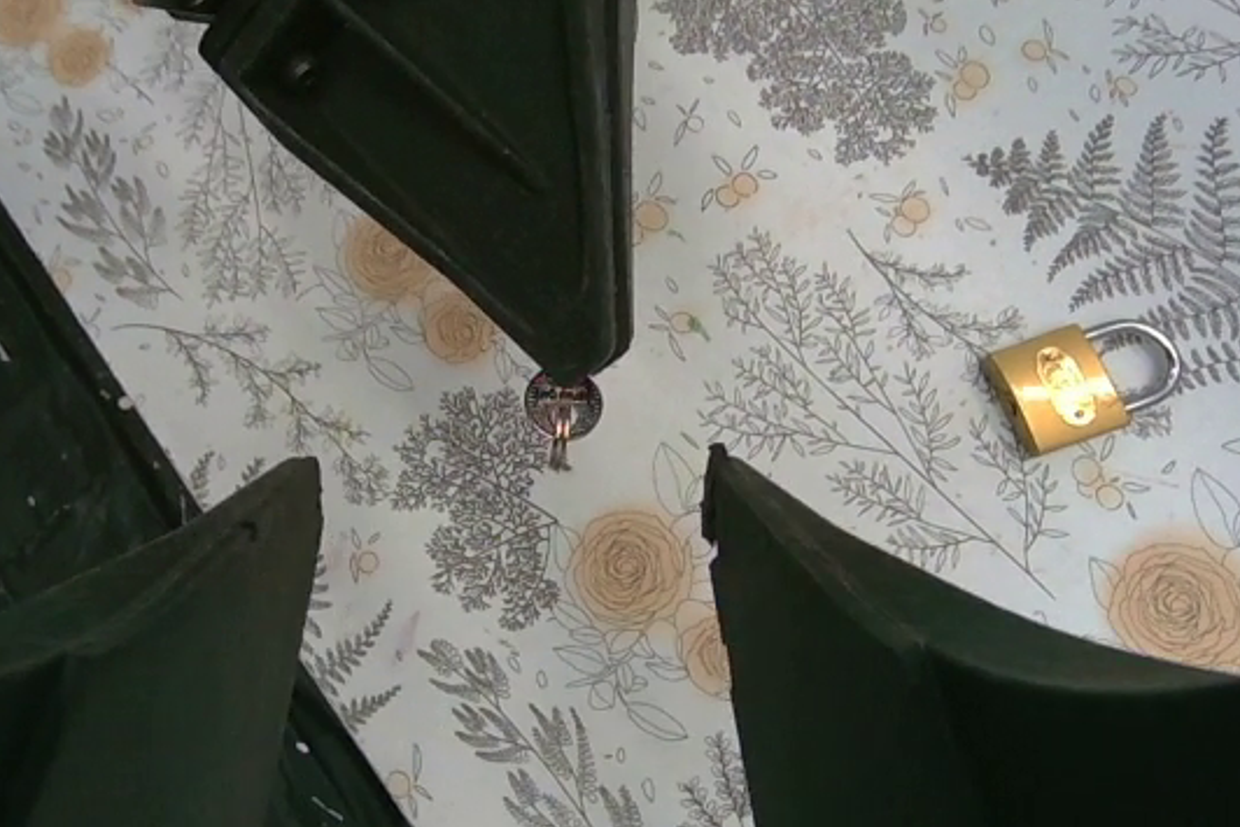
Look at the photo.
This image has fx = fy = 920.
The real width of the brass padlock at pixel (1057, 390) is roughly 3.6 cm.
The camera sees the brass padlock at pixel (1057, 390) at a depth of 29.4 cm.
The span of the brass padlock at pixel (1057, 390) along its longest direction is 6.0 cm.
